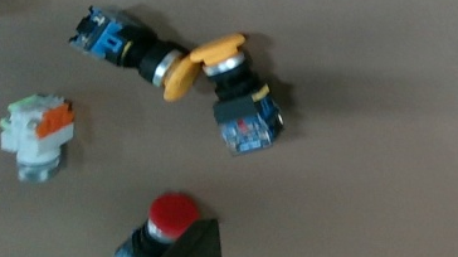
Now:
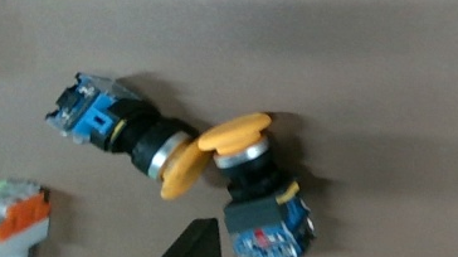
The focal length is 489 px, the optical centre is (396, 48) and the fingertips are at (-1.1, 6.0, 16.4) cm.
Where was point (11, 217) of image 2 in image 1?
[46, 120]
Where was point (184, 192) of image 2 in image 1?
[181, 96]
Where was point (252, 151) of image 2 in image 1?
[231, 62]
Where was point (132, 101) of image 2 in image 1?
[134, 27]
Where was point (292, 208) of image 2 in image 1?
[265, 105]
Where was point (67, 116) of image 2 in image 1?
[86, 39]
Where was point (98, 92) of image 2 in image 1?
[108, 21]
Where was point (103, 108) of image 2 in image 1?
[114, 33]
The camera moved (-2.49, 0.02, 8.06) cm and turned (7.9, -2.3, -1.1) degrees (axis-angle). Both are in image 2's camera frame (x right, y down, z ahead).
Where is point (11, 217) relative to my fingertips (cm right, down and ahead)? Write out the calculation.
Same point in image 1: (46, 120)
Lens distortion: small
Without the rotation = (46, 120) rotated by (-7.9, 2.3, 1.1) degrees = (63, 181)
Disparity in x = 63 - 11 = 52 px
Pixels from centre = 63 - 396 = -333 px
Depth = (focal length · move right - pixels from centre · move ahead) / disparity = (489 · (-2.49) - (-333) · 8.06) / 52 = (-1217.61 - (-2683.98)) / 52 = 1466.37 / 52 = 28.2 cm
Right of the camera ≈ -22.5 cm
Down from the camera ≈ 9.8 cm
From the fingertips = (right, down, depth) - fingertips = (-22.5, 9.8, 28.2) - (-1.1, 6.0, 16.4) = (-21.4, 3.8, 11.8) cm
Would closing now pinch that exact spot? no
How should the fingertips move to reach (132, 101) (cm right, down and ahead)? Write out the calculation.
Same point in image 1: (134, 27)
Lens distortion: small
Without the rotation = (134, 27) rotated by (-7.9, 2.3, 1.1) degrees = (158, 90)
Disparity in x = 158 - 132 = 26 px
Pixels from centre = 158 - 396 = -238 px
Depth = (focal length · move right - pixels from centre · move ahead) / disparity = (489 · (-2.49) - (-238) · 8.06) / 26 = (-1217.61 - (-1918.28)) / 26 = 700.67 / 26 = 26.9 cm
Right of the camera ≈ -14.7 cm
Down from the camera ≈ 2.9 cm
From the fingertips = (right, down, depth) - fingertips = (-14.7, 2.9, 26.9) - (-1.1, 6.0, 16.4) = (-13.6, -3.1, 10.5) cm
Would closing now pinch that exact spot? no
